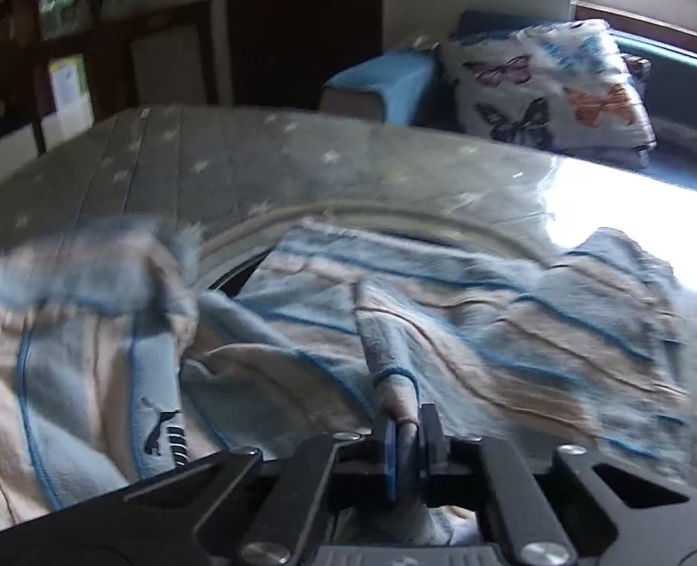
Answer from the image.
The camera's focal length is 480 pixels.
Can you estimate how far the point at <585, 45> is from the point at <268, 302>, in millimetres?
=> Looks like 1499 millimetres.
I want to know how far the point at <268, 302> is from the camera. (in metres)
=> Roughly 0.296 metres.
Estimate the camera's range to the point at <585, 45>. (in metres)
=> 1.274 metres.
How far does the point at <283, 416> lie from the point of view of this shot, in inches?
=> The depth is 8.4 inches.
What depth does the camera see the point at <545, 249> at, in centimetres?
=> Estimated at 33.5 centimetres.
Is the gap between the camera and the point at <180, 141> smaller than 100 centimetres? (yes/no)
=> Yes
